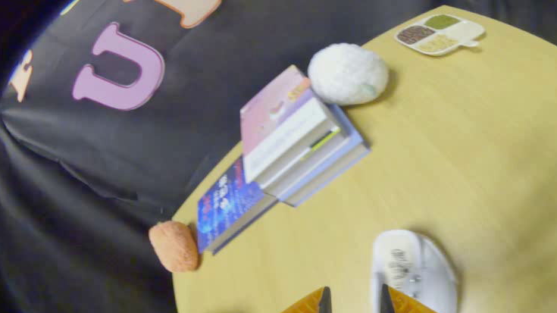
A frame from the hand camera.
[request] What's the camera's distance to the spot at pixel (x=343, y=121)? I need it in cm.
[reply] 36.0 cm
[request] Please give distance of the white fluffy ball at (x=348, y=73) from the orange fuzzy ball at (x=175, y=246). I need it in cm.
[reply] 57.3 cm
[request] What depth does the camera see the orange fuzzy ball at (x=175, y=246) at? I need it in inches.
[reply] 21.9 in
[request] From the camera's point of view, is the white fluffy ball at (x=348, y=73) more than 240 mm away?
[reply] Yes
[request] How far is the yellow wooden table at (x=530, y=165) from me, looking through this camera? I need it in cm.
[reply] 17.6 cm
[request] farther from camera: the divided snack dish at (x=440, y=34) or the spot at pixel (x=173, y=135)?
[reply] The spot at pixel (x=173, y=135)
